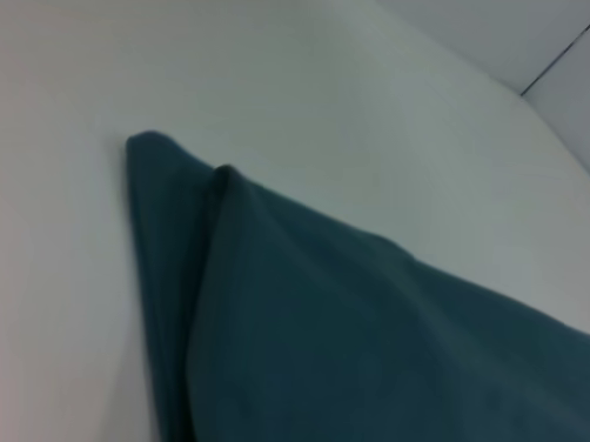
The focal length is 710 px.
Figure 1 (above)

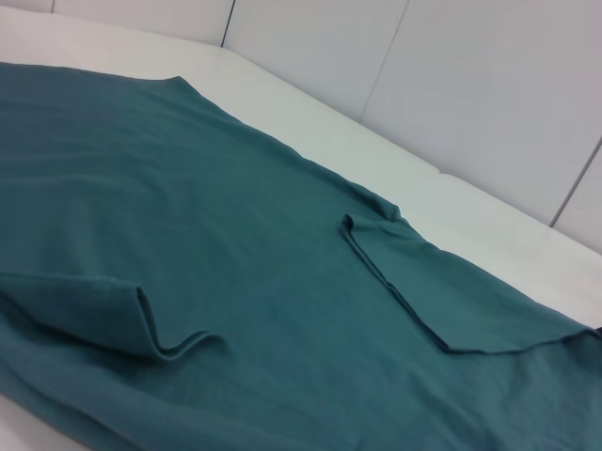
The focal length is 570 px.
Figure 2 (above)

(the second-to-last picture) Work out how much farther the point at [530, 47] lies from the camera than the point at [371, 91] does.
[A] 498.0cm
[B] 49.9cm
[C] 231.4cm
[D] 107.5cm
[B] 49.9cm

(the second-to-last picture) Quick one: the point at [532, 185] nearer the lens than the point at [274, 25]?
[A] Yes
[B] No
[B] No

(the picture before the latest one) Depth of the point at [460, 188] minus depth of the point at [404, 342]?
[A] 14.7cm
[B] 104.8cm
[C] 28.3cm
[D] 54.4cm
[C] 28.3cm

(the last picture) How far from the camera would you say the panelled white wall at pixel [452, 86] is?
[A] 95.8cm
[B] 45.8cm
[A] 95.8cm

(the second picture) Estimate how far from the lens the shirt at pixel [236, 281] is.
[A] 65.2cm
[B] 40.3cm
[B] 40.3cm

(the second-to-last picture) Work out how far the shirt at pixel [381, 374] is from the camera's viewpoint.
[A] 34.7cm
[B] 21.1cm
[A] 34.7cm

